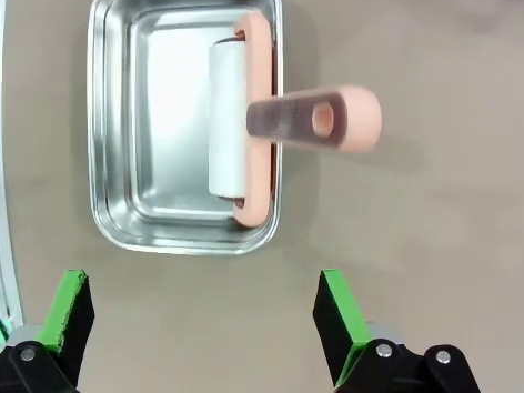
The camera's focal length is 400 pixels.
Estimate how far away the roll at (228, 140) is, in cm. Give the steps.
True size: about 10.1 cm
Opposite edges: (228, 40), (228, 198)
Size in the image = 198 - 40 = 158 px
Distance = focal length * true size / size in the image = 400 * 10.1 / 158 = 25.6 cm
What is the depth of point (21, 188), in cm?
33.9
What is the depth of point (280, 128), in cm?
18.3
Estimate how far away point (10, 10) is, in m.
0.319
